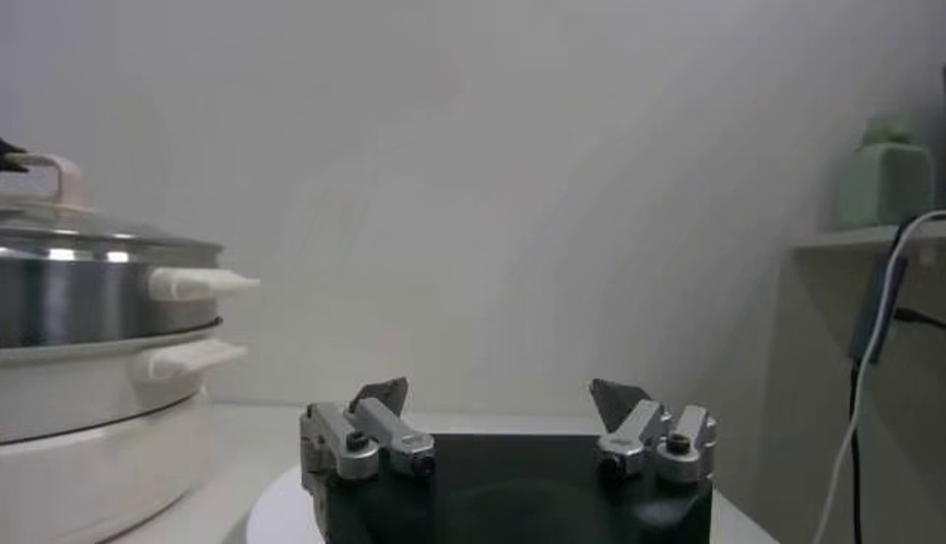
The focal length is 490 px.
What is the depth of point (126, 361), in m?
0.342
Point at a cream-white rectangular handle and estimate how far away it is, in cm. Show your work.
Position in the image: (166, 362)
Edges: (134, 369), (246, 348)
Size in the image = sqrt((246 - 134)^2 + (369 - 348)^2) = 114 px
True size: about 8.8 cm
Distance from the camera = focal length * true size / size in the image = 490 * 8.8 / 114 = 37.8 cm
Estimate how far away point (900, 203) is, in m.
0.715
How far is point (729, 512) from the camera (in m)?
0.445
